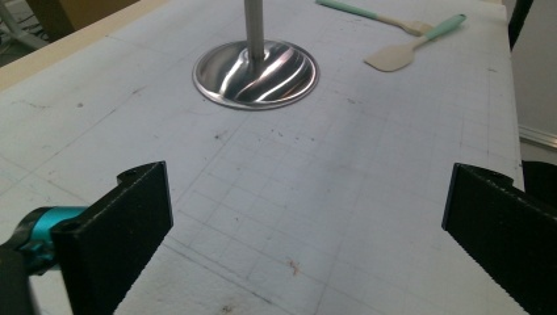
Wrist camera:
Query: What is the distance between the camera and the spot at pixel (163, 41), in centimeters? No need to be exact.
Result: 38 centimeters
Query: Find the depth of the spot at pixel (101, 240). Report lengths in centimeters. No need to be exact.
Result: 6 centimeters
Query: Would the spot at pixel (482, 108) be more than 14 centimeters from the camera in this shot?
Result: yes
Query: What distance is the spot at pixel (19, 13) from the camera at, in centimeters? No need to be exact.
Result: 176 centimeters
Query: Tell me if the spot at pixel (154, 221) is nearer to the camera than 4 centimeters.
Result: no
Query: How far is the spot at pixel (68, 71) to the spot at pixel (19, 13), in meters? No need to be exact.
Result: 2.12 meters
